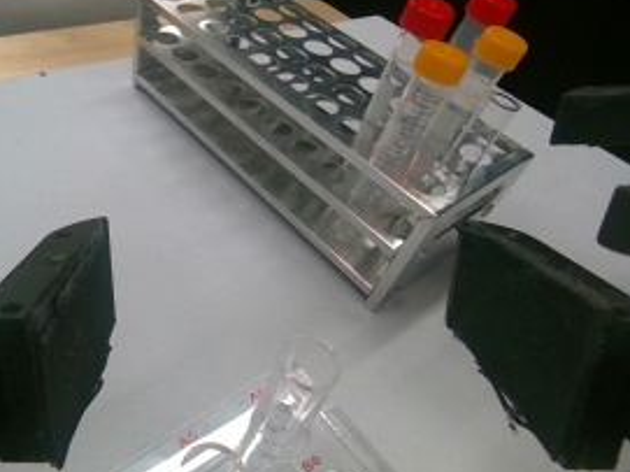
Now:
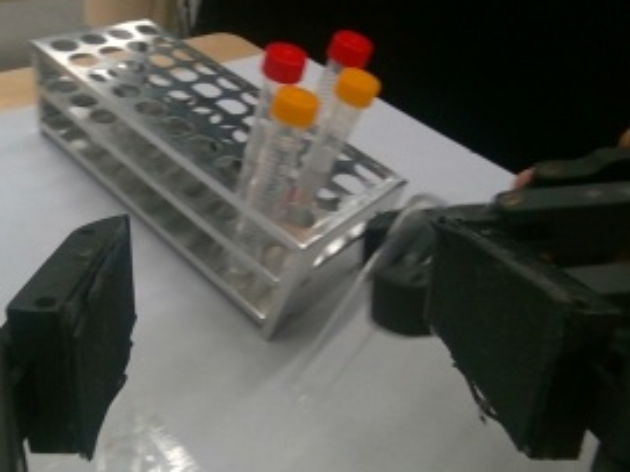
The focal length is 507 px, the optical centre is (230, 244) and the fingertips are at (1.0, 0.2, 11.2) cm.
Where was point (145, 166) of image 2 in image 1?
[251, 122]
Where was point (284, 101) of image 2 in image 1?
[434, 55]
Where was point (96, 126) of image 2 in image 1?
[198, 80]
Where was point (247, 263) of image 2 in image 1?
[359, 229]
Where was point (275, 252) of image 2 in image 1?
[394, 218]
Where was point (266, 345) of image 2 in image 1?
[371, 316]
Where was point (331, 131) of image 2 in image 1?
[472, 92]
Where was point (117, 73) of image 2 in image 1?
[223, 25]
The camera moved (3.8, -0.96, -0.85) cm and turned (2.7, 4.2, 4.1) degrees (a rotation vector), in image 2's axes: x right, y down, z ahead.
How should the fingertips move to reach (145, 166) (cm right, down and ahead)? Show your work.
In image 1: (251, 122)
Lens distortion: small
With the camera's turn undone = (251, 122) rotated by (-2.7, -4.2, -4.1) degrees = (206, 147)
Disparity in x = 206 − 145 = 61 px
Pixels from centre = 206 − 230 = -24 px
Depth = (focal length × move right − pixels from centre × move ahead) ÷ disparity = (507 × 3.8 − (-24) × (-0.85)) ÷ 61 = (1926.6 − 20.4) ÷ 61 = 1906.2 ÷ 61 = 31.2 cm
Right of the camera = (x − centre x) × depth ÷ focal length = (145 − 230) × 31.2 ÷ 507 = -5.2 cm
Down from the camera = (y − centre y) × depth ÷ focal length = (166 − 244) × 31.2 ÷ 507 = -4.8 cm
From the fingertips = (right, down, depth) − fingertips = (-5.2, -4.8, 31.2) − (1.0, 0.2, 11.2) = (-6.2, -5.0, 20.0) cm
Is that point where the fingertips would close? no
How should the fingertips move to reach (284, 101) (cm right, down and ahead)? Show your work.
In image 1: (434, 55)
Lens distortion: small
With the camera's turn undone = (434, 55) rotated by (-2.7, -4.2, -4.1) degrees = (377, 74)
Disparity in x = 377 − 284 = 93 px
Pixels from centre = 377 − 230 = 147 px
Depth = (focal length × move right − pixels from centre × move ahead) ÷ disparity = (507 × 3.8 − 147 × (-0.85)) ÷ 93 = (1926.6 − (-124.95)) ÷ 93 = 2051.55 ÷ 93 = 22.1 cm
Right of the camera = (x − centre x) × depth ÷ focal length = (284 − 230) × 22.1 ÷ 507 = 2.4 cm
Down from the camera = (y − centre y) × depth ÷ focal length = (101 − 244) × 22.1 ÷ 507 = -6.2 cm
From the fingertips = (right, down, depth) − fingertips = (2.4, -6.2, 22.1) − (1.0, 0.2, 11.2) = (1.4, -6.4, 10.9) cm
Is that point where the fingertips would close? no
